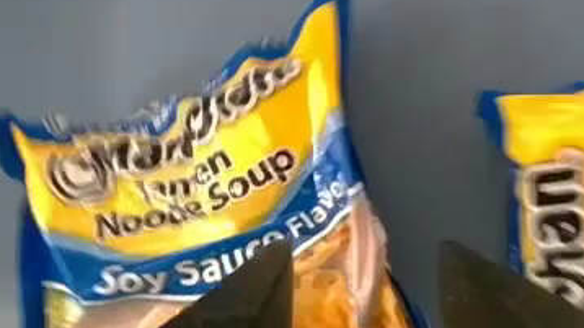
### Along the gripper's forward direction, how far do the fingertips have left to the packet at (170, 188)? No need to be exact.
4 cm

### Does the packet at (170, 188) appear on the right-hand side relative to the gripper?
nope

